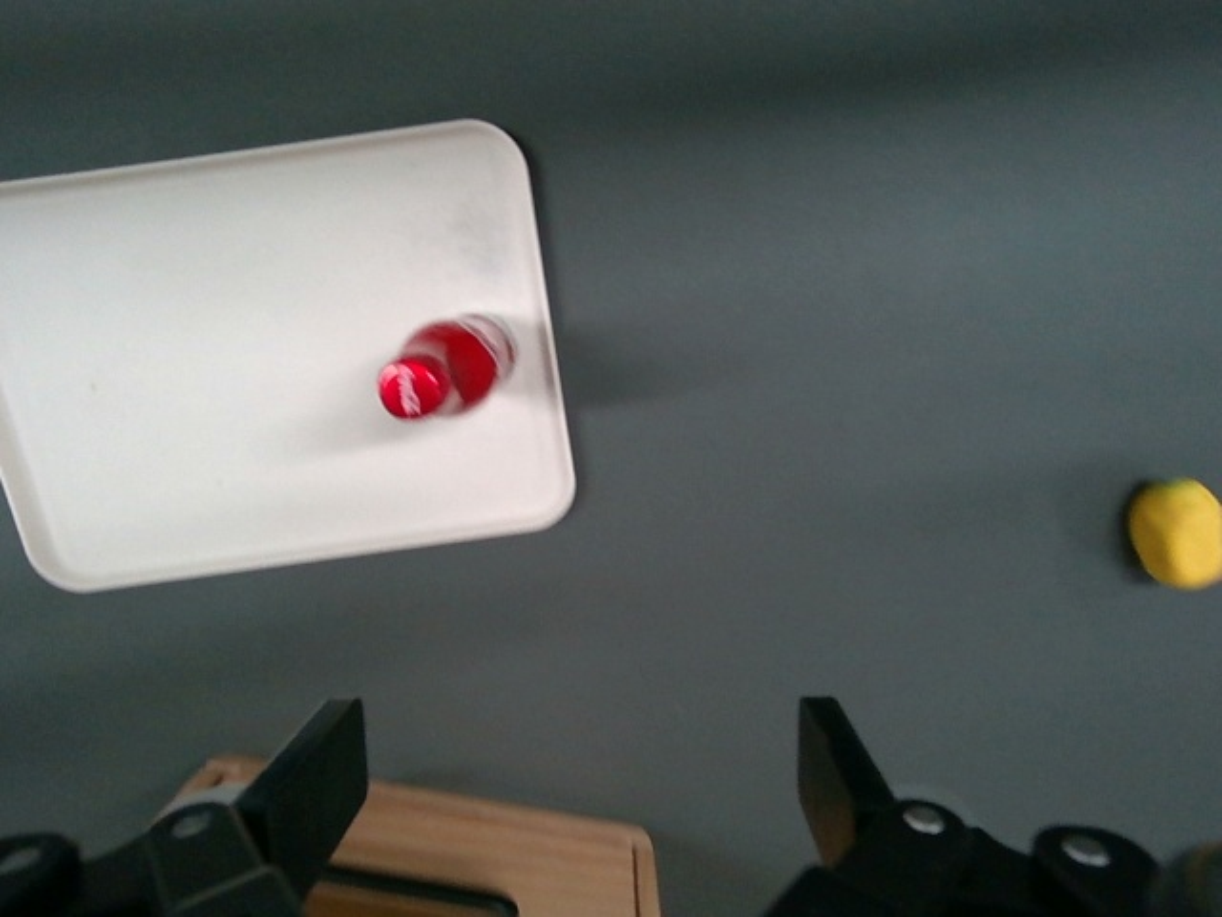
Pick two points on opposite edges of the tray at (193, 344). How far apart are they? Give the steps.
Real size: about 27.0 cm
Edges: (244, 152), (299, 563)
Size in the image = sqrt((299 - 244)^2 + (563 - 152)^2) = 415 px
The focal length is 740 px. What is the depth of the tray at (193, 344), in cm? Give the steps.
Distance from the camera = focal length * real size / size in the image = 740 * 27.0 / 415 = 48.1 cm
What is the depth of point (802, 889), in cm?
7.6
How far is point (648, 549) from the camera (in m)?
0.524
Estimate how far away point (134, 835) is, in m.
0.555
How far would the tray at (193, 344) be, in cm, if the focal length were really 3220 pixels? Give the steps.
Distance from the camera = focal length * real size / size in the image = 3220 * 27.0 / 415 = 209.5 cm
